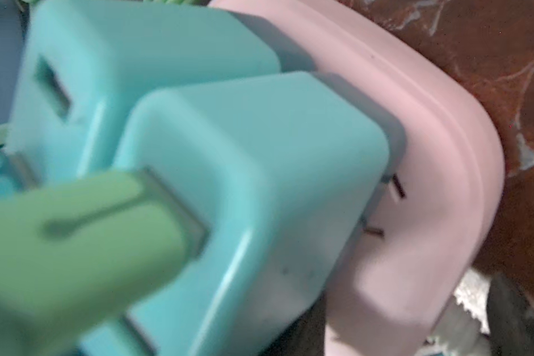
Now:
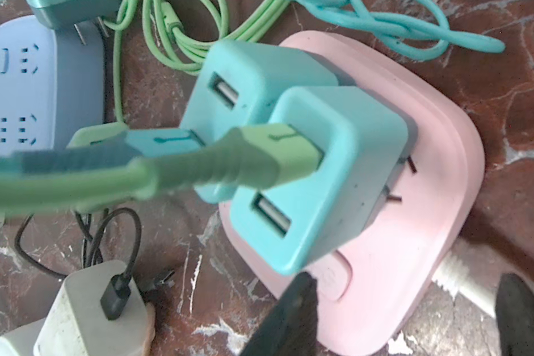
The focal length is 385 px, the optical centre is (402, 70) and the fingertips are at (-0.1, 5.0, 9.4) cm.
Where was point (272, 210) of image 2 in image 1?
[133, 323]
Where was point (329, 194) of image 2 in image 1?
[224, 301]
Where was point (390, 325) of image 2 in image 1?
out of view
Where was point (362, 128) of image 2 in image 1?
[285, 173]
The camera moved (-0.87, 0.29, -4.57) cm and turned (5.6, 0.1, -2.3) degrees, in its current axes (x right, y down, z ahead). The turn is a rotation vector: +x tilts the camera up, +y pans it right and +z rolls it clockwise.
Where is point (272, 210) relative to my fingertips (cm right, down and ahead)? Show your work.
In image 1: (133, 323)
Lens distortion: small
With the camera's turn undone = (133, 323) rotated by (-5.6, -0.1, 2.3) degrees = (101, 369)
Parallax in x = 101 - 272 = -171 px
Pixels from centre = 101 - 402 = -301 px
Depth = (focal length * move right - pixels from centre * move ahead) / parallax = (385 * (-0.87) - (-301) * (-4.57)) / (-171) = (-334.95 - 1375.57) / (-171) = -1710.52 / (-171) = 10.0 cm
Right of the camera ≈ -3.4 cm
Down from the camera ≈ 3.5 cm
Offset = (right, down, depth) - fingertips = (-3.4, 3.5, 10.0) - (-0.1, 5.0, 9.4) = (-3.3, -1.5, 0.6) cm
Would the fingertips close on that exact spot? maybe
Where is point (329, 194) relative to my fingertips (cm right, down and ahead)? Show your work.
In image 1: (224, 301)
Lens distortion: small
With the camera's turn undone = (224, 301) rotated by (-5.6, -0.1, 2.3) degrees = (201, 348)
Parallax in y = 348 - 194 = 154 px
Pixels from centre = 348 - 70 = 278 px
Depth = (focal length * move down - pixels from centre * move ahead) / parallax = (385 * 0.29 - 278 * (-4.57)) / 154 = (111.65 - (-1270.46)) / 154 = 1382.11 / 154 = 9.0 cm
Right of the camera ≈ -1.7 cm
Down from the camera ≈ 2.7 cm
Offset = (right, down, depth) - fingertips = (-1.7, 2.7, 9.0) - (-0.1, 5.0, 9.4) = (-1.6, -2.3, -0.4) cm
Would the fingertips close on that exact spot? no
